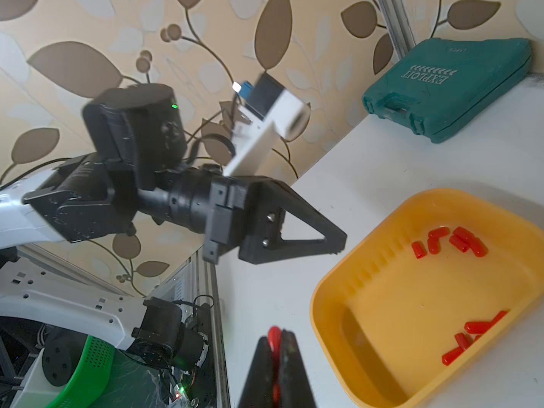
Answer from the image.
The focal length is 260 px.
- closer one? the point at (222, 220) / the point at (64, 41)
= point at (222, 220)
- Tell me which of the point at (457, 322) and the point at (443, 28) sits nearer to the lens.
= point at (457, 322)
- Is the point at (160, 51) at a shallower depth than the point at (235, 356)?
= no
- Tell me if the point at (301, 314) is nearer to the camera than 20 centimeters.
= no
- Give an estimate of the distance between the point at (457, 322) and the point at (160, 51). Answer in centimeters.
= 66.1
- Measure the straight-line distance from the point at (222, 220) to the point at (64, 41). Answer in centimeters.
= 55.0
